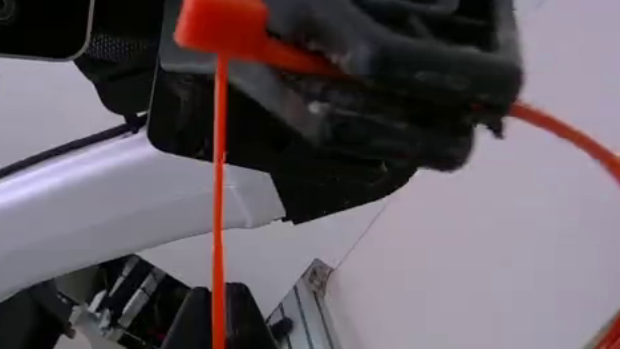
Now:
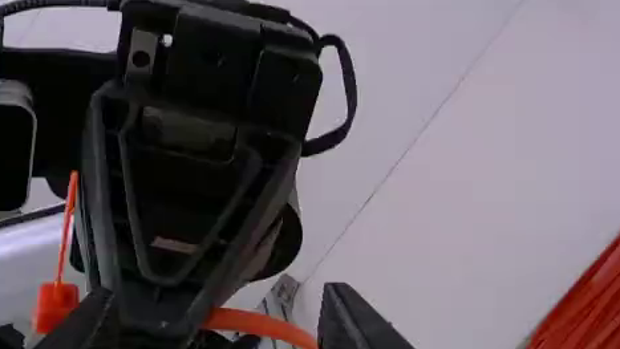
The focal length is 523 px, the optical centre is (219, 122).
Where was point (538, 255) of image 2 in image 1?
[609, 236]
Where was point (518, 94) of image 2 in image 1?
[574, 61]
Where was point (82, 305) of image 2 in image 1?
on the gripper
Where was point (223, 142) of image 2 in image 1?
moved
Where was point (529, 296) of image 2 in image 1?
[600, 282]
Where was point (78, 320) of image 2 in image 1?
on the gripper
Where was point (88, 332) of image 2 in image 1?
on the gripper
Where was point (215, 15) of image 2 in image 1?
moved
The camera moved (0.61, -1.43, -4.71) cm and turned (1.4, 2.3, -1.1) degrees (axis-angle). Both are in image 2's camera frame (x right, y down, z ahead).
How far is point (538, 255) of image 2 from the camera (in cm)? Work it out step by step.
In image 1: (609, 236)
Lens distortion: small
With the camera's turn undone = (609, 236) rotated by (-1.4, -2.3, 1.1) degrees = (577, 253)
Parallax in x = 577 − 538 = 39 px
Pixels from centre = 577 − 219 = 358 px
Depth = (focal length × move right − pixels from centre × move ahead) / parallax = (523 × 0.61 − 358 × (-4.71)) / 39 = (319.03 − (-1686.18)) / 39 = 2005.21 / 39 = 51.4 cm
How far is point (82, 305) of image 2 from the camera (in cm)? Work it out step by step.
In image 1: it moves with the camera, so can't triangulate
Depth ≈ 8.2 cm
